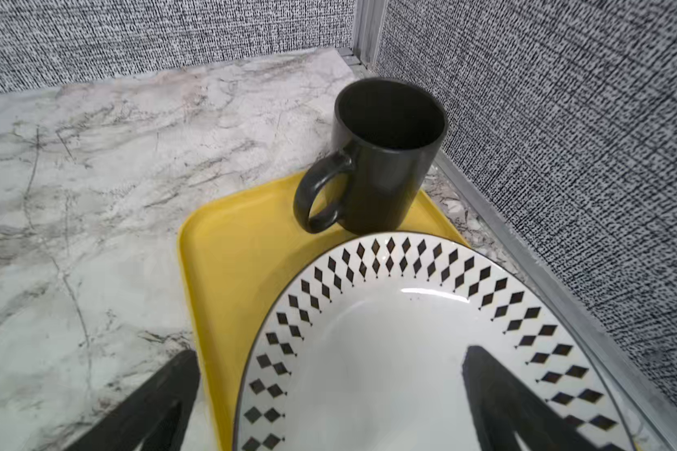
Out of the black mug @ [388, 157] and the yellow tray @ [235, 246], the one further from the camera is the yellow tray.
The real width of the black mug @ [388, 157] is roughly 7.1 centimetres.
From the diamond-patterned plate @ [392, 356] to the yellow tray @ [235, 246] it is 14.6 centimetres.
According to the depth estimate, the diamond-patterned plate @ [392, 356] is 18.5 centimetres from the camera.
